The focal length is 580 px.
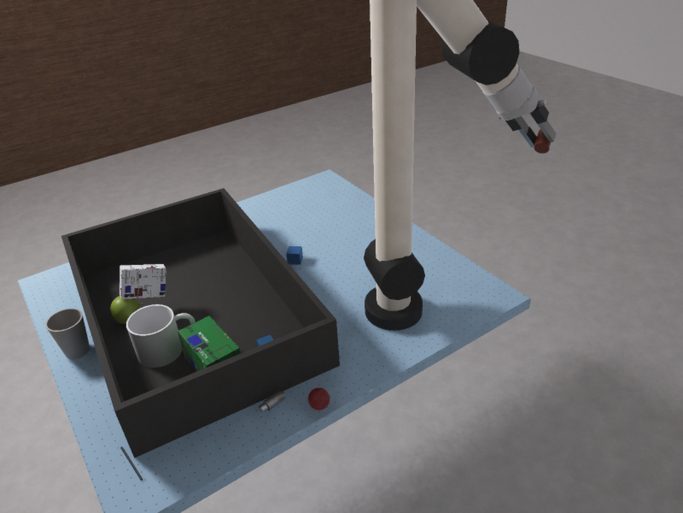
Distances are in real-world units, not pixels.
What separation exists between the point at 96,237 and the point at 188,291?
0.26 metres

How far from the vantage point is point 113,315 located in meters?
1.23

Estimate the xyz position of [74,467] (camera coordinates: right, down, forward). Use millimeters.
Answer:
(-943, 744, 2054)

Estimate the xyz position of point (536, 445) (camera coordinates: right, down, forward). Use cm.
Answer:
(68.1, 66.1, 203.0)

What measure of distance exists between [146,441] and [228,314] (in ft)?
1.17

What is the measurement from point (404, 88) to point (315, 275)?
0.56 m

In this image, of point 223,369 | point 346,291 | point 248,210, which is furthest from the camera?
point 248,210

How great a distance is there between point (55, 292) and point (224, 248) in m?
0.41

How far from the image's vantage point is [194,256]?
1461 millimetres

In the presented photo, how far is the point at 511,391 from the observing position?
2233 millimetres

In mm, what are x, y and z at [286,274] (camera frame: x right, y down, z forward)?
(-115, 36, 1208)

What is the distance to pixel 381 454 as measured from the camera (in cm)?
203.3

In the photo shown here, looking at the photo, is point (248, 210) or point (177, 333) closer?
point (177, 333)

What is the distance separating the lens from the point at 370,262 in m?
1.18

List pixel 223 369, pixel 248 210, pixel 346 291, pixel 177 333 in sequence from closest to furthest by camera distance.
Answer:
pixel 223 369 → pixel 177 333 → pixel 346 291 → pixel 248 210

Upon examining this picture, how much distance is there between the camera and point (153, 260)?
1455 millimetres

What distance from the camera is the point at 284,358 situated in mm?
1048

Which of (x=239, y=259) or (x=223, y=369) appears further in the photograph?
(x=239, y=259)

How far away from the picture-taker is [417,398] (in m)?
2.23

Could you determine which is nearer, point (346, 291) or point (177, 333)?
point (177, 333)

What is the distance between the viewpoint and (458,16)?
2.990ft

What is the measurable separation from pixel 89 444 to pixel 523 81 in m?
0.99

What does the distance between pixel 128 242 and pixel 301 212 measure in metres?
0.46
